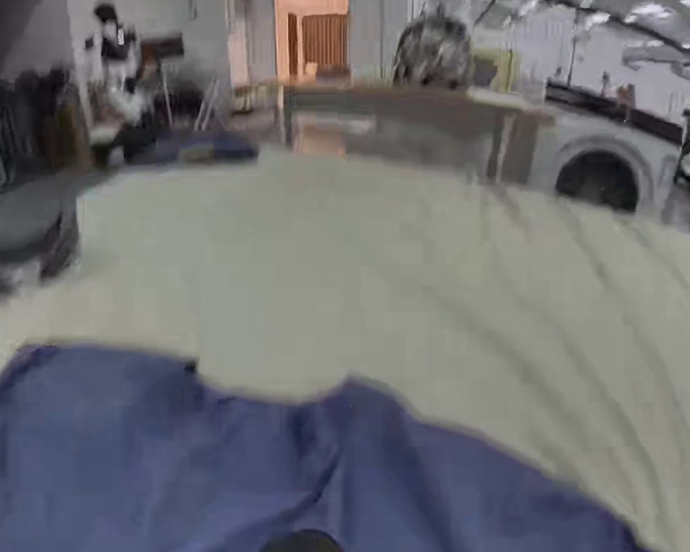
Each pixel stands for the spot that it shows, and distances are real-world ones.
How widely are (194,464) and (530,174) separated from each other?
147.1 cm

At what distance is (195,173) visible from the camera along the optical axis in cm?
75.0

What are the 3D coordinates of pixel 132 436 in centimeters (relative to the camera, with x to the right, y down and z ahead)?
(-14.4, 10.6, 23.1)

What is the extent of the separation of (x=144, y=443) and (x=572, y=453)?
0.323 m

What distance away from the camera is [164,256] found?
45.9cm

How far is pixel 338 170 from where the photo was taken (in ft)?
2.679

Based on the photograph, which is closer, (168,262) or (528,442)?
(528,442)

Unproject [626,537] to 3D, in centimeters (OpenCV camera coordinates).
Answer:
(19.8, 15.9, 18.9)

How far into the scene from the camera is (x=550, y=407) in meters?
0.306

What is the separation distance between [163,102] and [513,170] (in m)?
4.762

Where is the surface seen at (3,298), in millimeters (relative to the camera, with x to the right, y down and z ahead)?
(-407, 6, 367)

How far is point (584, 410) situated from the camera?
0.305m

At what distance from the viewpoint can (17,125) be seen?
3292 millimetres

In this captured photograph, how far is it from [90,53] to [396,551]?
3872 millimetres

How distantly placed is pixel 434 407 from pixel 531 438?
0.273 feet

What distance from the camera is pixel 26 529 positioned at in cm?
15.9

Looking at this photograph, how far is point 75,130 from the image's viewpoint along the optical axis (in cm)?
372.6

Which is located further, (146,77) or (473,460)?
(146,77)

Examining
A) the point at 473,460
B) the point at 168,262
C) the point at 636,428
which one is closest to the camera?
the point at 473,460

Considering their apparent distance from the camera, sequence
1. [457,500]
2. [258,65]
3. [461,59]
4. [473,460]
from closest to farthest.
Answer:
[457,500] < [473,460] < [461,59] < [258,65]

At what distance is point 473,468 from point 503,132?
4.428 feet

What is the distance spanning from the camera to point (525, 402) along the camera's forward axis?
308mm

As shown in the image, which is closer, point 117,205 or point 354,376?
point 354,376
